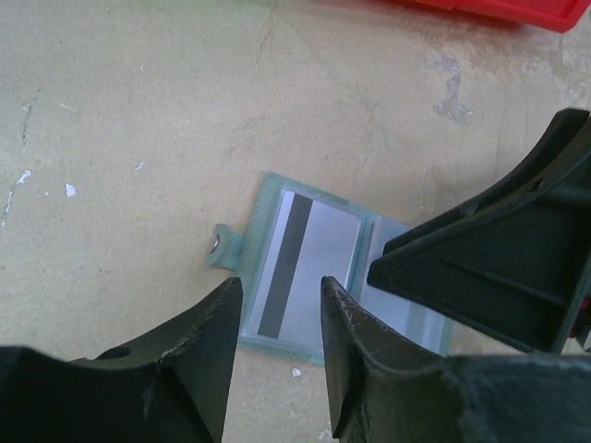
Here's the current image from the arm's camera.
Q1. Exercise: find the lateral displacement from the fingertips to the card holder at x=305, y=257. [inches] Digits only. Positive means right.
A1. +0.5

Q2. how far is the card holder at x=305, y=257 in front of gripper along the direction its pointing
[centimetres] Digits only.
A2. 5.0

